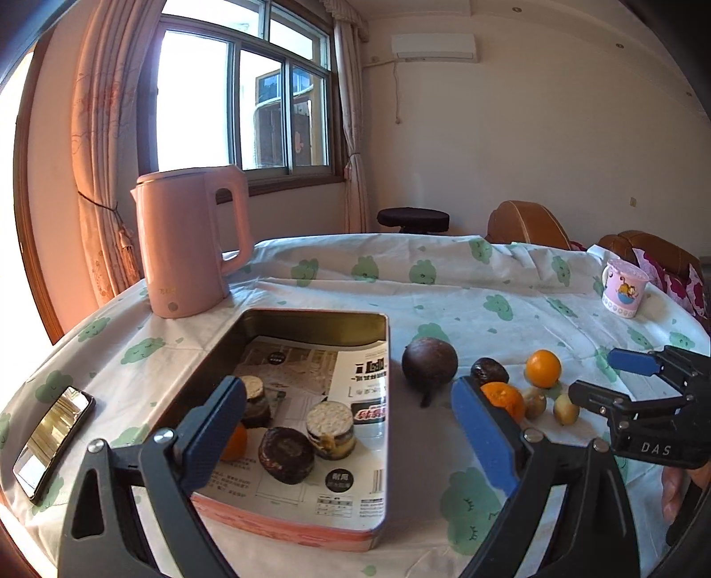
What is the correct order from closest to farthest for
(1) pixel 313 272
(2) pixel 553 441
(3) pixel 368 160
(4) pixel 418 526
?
(4) pixel 418 526, (2) pixel 553 441, (1) pixel 313 272, (3) pixel 368 160

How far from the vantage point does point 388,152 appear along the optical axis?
7.557 ft

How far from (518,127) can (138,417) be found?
9.356ft

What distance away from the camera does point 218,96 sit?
1.027 meters

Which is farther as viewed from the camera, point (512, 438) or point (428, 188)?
point (428, 188)

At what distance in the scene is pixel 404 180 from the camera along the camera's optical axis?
2.378 meters

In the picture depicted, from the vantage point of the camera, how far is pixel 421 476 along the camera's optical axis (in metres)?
0.152

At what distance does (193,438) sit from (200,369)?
145 mm

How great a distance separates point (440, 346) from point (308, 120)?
7.402 ft

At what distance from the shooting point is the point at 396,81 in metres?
1.919

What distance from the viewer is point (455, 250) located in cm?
43.5

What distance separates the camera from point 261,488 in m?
0.145

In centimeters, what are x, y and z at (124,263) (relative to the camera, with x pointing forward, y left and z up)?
(68.3, 75.6, 13.6)

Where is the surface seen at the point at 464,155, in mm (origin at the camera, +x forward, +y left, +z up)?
(2045, -1063, 1356)

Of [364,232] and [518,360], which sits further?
[364,232]

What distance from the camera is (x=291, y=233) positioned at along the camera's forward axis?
1.754 meters

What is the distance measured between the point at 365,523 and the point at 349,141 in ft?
8.113

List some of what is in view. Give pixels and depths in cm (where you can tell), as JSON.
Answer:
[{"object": "phone", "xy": [53, 439]}, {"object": "pink tin", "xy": [385, 378]}, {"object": "pink kettle", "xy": [191, 245], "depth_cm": 33.4}]
